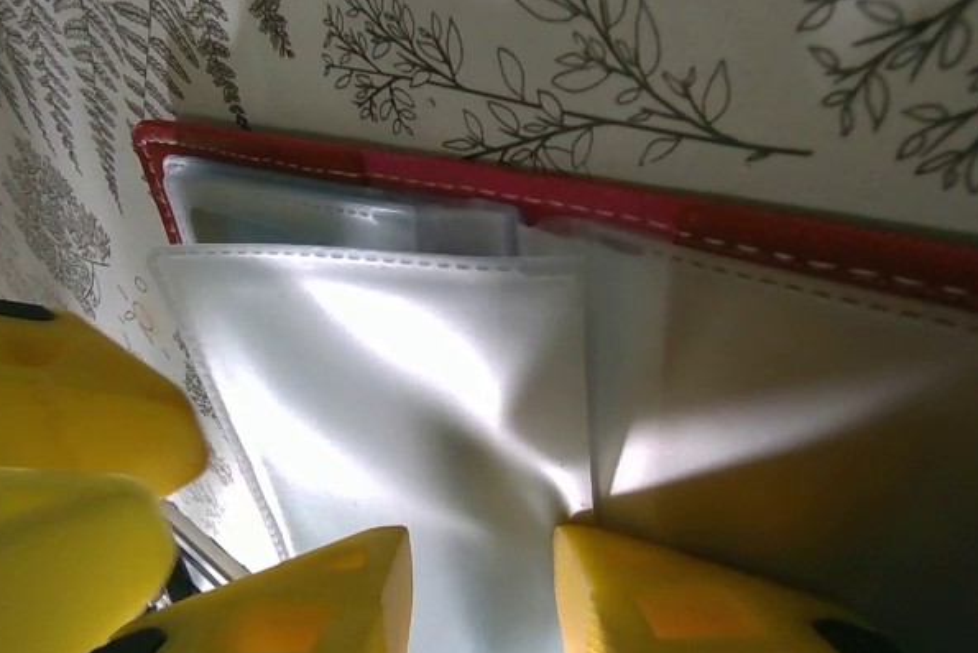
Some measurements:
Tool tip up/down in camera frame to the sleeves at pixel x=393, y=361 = up
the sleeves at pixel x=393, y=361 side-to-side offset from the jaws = left: 1.3cm
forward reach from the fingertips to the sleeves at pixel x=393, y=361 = 0.7cm
